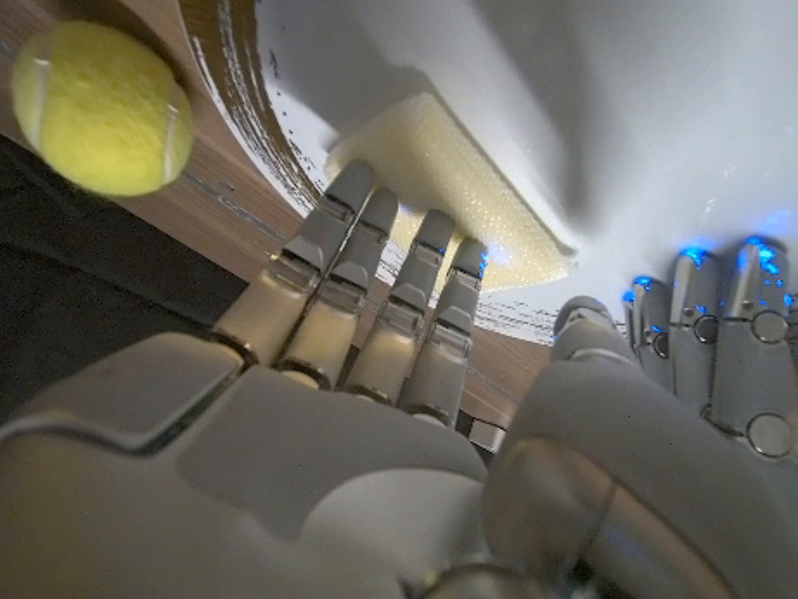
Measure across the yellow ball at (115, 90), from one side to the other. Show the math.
Real size: about 6.0 cm
Edge pixels: (56, 170), (148, 47)
Size in pixels = sqrt((148 - 56)^2 + (170 - 47)^2) = 154 px
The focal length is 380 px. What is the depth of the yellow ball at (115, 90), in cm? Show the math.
Distance = focal length * real size / size in pixels = 380 * 6.0 / 154 = 14.8 cm
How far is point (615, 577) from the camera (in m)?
0.048
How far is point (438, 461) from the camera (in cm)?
6.6
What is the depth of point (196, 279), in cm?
52.3
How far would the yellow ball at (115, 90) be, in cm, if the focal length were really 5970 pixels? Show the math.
Distance = focal length * real size / size in pixels = 5970 * 6.0 / 154 = 232.6 cm
